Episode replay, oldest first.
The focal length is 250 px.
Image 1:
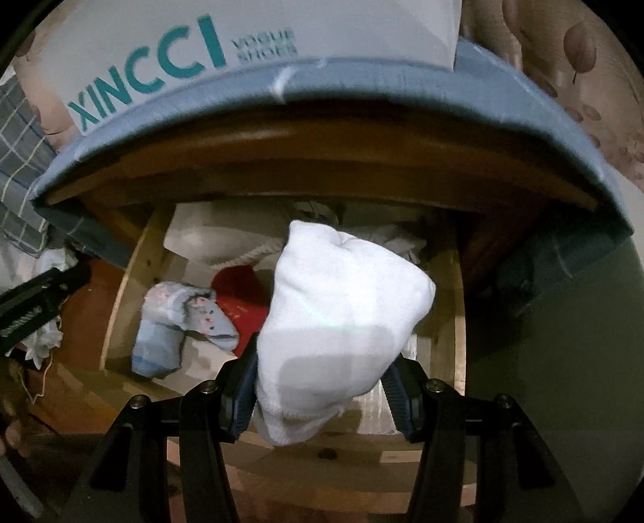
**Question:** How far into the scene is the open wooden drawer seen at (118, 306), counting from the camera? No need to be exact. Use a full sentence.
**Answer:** The distance from the camera to the open wooden drawer seen at (118, 306) is 22 cm.

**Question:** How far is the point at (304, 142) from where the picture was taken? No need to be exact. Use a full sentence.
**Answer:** The point at (304, 142) appears at a camera distance of 9 cm.

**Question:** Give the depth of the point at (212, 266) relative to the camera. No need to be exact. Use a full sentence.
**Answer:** In this image, the depth of the point at (212, 266) is roughly 30 cm.

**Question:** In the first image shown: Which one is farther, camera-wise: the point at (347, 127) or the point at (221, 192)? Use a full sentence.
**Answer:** Checking the point at (347, 127) against the point at (221, 192), the farther from the camera turns out to be the point at (221, 192).

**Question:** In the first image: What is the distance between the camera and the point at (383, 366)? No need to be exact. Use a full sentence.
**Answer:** From the lens, the point at (383, 366) is about 8 cm away.

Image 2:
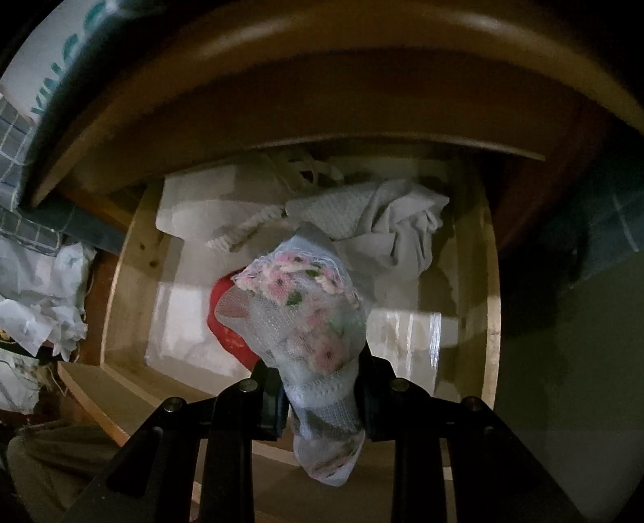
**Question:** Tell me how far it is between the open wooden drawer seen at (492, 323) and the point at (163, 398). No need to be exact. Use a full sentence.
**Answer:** The 3D distance between the open wooden drawer seen at (492, 323) and the point at (163, 398) comes to 25 cm.

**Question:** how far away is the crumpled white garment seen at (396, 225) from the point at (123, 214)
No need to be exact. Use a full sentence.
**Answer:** The crumpled white garment seen at (396, 225) lies at a distance from the point at (123, 214) of about 30 cm.

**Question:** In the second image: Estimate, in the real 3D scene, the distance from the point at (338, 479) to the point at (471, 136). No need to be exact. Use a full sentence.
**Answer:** Going straight from the point at (338, 479) to the point at (471, 136) covers 17 cm.

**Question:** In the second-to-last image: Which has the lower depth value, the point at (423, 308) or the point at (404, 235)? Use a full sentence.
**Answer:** Between the point at (423, 308) and the point at (404, 235), the one closer to the camera is the point at (423, 308).

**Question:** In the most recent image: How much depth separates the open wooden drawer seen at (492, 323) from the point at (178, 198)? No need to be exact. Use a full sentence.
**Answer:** The difference in camera distance, the point at (178, 198) minus the open wooden drawer seen at (492, 323), is 11 cm.

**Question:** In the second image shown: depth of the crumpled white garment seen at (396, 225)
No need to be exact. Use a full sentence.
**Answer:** The crumpled white garment seen at (396, 225) has a depth from the camera of 16 cm.

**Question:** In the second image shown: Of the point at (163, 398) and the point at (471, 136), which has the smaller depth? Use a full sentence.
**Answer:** In the depth comparison of the point at (163, 398) and the point at (471, 136), the closer one is the point at (471, 136).

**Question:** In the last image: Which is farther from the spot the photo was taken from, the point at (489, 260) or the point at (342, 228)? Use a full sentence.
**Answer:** Seen from the camera, of the point at (489, 260) and the point at (342, 228) the further one is the point at (342, 228).

